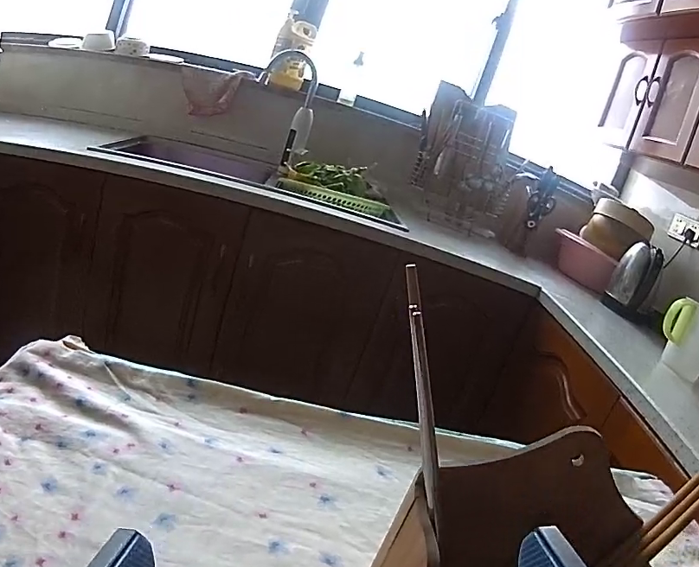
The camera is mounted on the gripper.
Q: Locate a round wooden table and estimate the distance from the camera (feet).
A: I can't see the round wooden table here.
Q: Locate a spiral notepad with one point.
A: No spiral notepad in view, so I can't say.
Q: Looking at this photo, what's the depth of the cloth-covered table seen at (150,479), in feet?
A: ~1.1 ft
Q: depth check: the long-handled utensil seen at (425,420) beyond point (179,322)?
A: No
